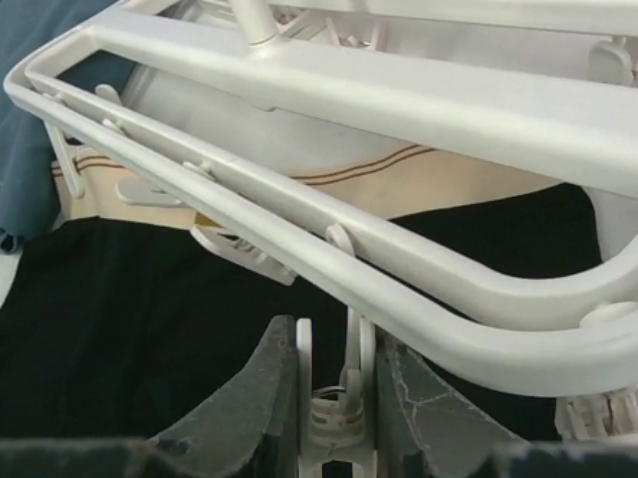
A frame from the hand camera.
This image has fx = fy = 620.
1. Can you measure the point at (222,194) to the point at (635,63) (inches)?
5.4in
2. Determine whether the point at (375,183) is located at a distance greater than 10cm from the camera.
yep
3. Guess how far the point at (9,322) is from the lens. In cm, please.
34.8cm
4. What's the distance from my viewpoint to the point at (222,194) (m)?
0.167m
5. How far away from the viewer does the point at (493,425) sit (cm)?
8.0cm
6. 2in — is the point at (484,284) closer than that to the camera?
nope
